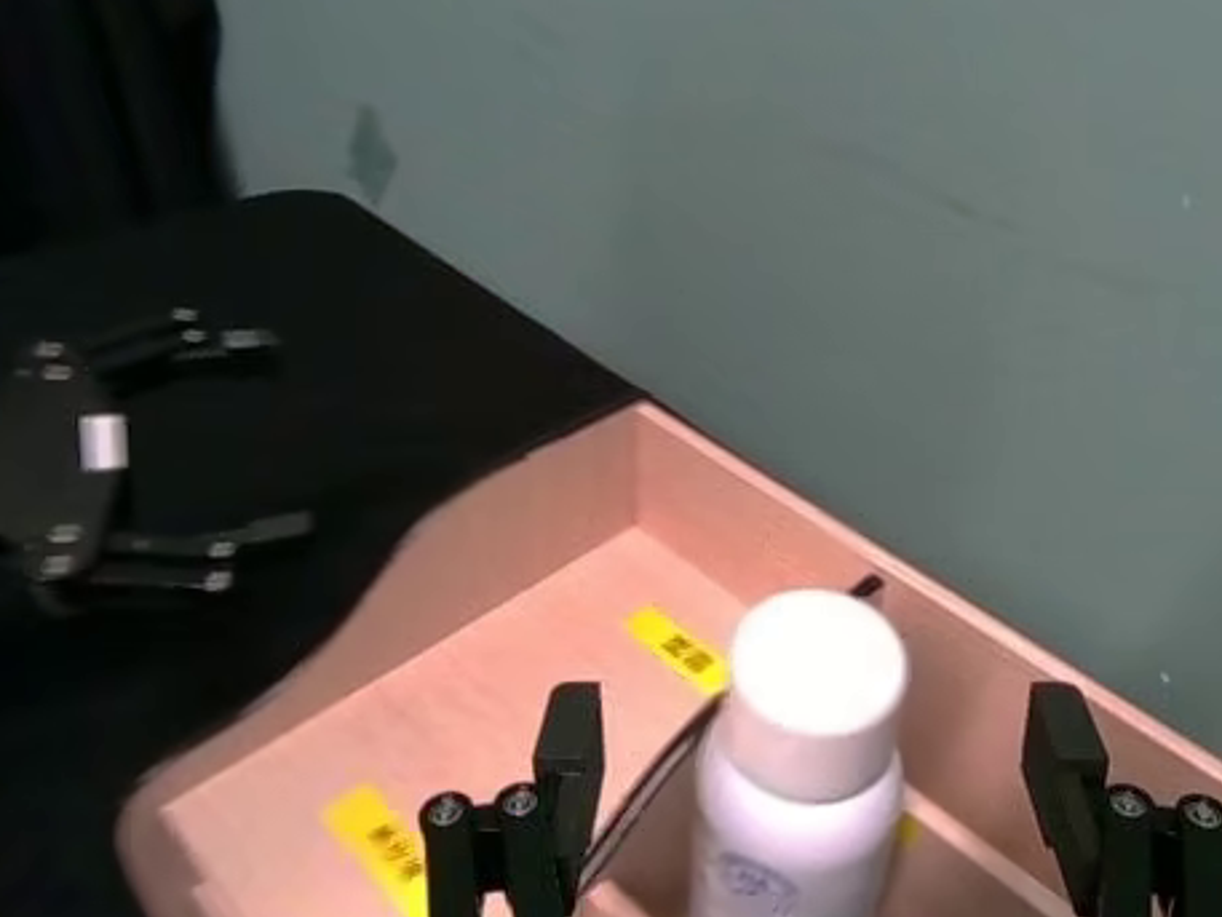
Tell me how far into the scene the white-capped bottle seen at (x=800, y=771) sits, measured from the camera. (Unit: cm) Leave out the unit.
19.9

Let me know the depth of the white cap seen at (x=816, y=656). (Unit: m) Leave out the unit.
0.203

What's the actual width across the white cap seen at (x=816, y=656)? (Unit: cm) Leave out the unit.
3.1

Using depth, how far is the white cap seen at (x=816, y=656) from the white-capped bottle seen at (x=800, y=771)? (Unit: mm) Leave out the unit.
21

